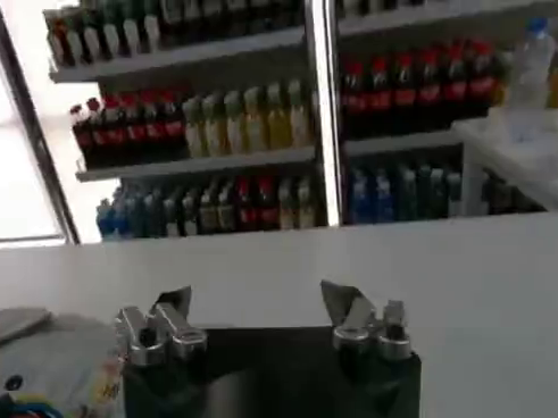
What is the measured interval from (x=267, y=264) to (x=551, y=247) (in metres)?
0.32

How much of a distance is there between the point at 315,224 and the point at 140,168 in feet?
2.14

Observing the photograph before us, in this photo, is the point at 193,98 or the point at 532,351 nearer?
the point at 532,351

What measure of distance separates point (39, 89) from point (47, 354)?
202.5 centimetres

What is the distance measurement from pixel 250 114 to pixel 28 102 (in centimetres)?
144.5

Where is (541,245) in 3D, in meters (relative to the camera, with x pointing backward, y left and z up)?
(-0.446, -0.295, -0.042)

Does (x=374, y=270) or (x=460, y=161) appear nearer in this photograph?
(x=374, y=270)

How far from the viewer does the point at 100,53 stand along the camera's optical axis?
4.091 ft

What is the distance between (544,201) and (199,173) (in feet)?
3.90

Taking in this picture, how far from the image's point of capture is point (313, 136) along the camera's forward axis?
1.24 m

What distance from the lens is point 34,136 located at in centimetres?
197.9

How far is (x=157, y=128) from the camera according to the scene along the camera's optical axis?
4.210ft

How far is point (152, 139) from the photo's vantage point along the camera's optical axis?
4.255 ft

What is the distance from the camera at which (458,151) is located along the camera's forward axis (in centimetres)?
137.5

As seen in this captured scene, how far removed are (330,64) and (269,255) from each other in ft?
2.38

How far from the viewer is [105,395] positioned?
29.8 centimetres

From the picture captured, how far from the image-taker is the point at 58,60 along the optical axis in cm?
126.0

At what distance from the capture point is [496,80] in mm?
1146

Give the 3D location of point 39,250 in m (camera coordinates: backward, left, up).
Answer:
(-0.593, 0.400, -0.069)

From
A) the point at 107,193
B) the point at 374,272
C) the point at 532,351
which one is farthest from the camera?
the point at 107,193

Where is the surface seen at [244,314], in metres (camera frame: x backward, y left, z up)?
(-0.385, 0.036, -0.108)

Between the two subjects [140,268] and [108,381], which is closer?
[108,381]

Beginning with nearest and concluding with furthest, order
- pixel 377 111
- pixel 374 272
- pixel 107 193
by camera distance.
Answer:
pixel 374 272
pixel 377 111
pixel 107 193
